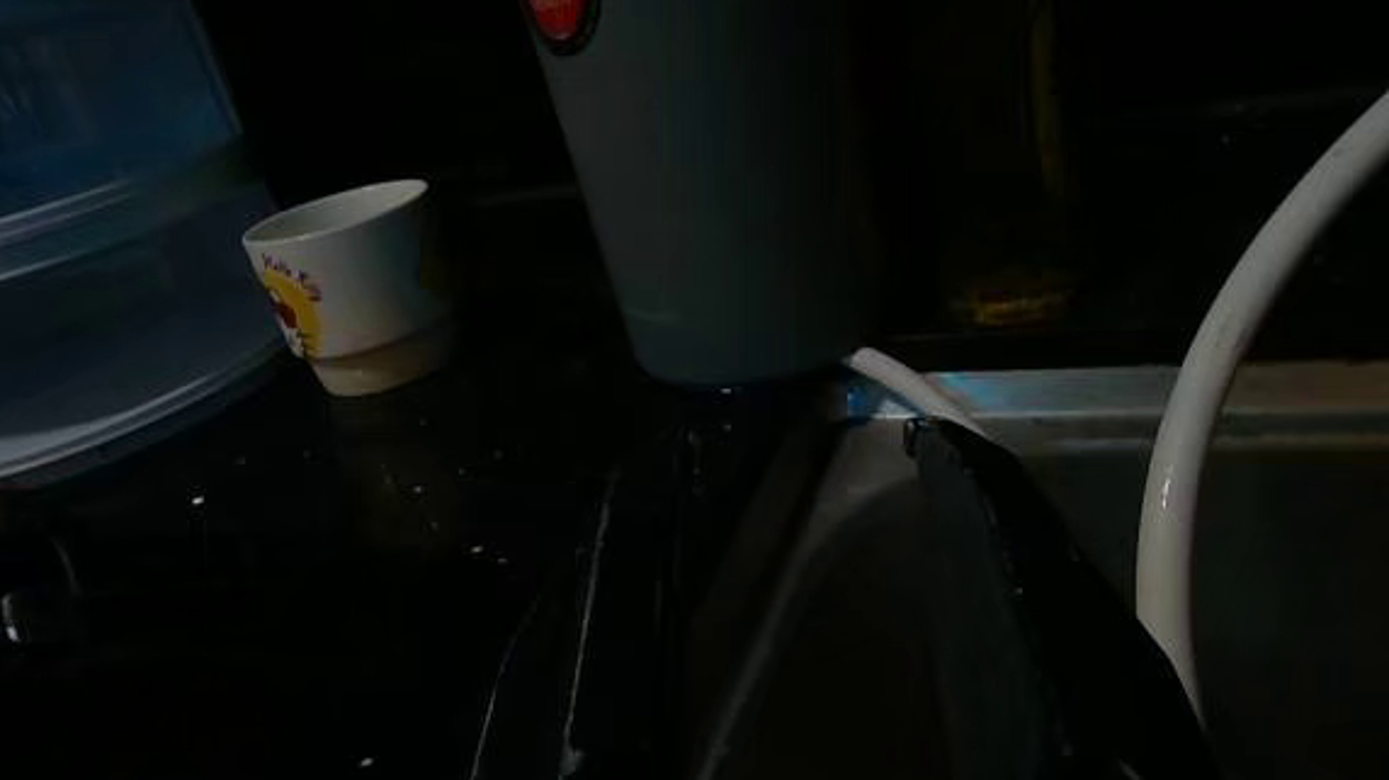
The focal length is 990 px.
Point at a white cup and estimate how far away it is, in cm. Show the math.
Location: (338, 261)
Endpoints: (277, 314), (429, 273)
Size in pixels = sqrt((429 - 277)^2 + (314 - 273)^2) = 157 px
True size: about 7.1 cm
Distance from the camera = focal length * true size / size in pixels = 990 * 7.1 / 157 = 44.8 cm
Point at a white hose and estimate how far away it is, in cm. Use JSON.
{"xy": [1164, 552], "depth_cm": 21.7}
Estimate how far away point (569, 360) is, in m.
0.46
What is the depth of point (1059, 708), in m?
0.07
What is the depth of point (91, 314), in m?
0.46
